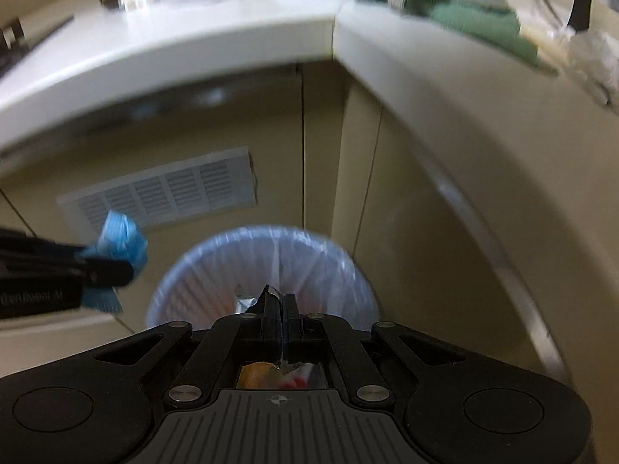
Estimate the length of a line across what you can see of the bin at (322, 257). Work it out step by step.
Real span ≈ 22.8 cm
Edge pixels: (163, 277), (364, 278)
Span in pixels = √((364 - 163)² + (278 - 277)²) = 201 px
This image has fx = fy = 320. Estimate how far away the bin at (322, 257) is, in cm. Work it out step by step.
Distance from the camera = focal length · real span / span in pixels = 320 · 22.8 / 201 = 36.3 cm
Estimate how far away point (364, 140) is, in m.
0.294
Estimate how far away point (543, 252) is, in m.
0.092
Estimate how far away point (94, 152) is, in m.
0.278
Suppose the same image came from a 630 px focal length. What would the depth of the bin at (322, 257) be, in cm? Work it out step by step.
Distance from the camera = focal length · real span / span in pixels = 630 · 22.8 / 201 = 71.5 cm
